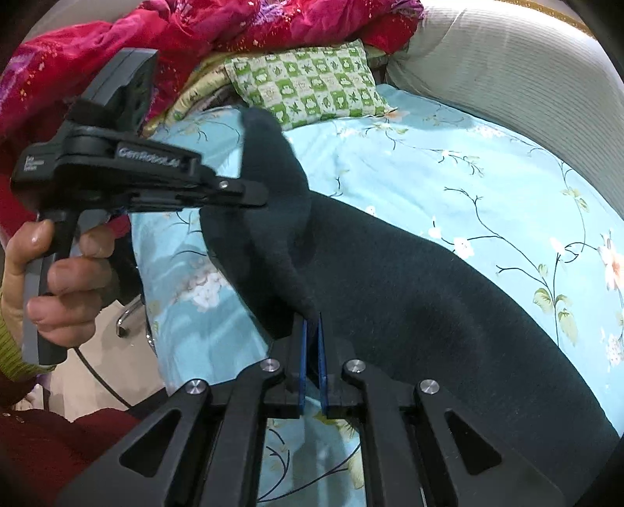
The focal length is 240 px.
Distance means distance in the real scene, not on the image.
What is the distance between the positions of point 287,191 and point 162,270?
154mm

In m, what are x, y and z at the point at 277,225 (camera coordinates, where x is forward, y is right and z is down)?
(0.169, -0.022, -0.023)

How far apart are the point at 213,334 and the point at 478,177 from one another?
14.55 inches

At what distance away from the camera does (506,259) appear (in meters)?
0.175

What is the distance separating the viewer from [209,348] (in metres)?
0.157

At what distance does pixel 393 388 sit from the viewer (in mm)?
72

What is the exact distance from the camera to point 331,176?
298 millimetres

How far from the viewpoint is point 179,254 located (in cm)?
22.9

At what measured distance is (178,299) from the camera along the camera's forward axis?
0.188m

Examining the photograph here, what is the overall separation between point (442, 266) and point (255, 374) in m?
0.151

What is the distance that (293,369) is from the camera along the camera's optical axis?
8.1 centimetres

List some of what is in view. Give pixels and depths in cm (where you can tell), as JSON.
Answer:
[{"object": "red quilt", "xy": [156, 39]}, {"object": "light blue floral bed sheet", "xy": [449, 156], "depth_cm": 30.6}]

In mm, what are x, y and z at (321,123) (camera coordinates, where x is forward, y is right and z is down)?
(425, 26, -271)

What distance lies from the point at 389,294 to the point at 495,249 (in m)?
0.141

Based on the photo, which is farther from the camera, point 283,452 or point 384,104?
point 384,104

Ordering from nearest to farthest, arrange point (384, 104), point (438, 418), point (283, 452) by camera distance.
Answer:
point (438, 418), point (283, 452), point (384, 104)

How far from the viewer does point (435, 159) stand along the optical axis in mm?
304

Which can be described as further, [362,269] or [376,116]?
[376,116]
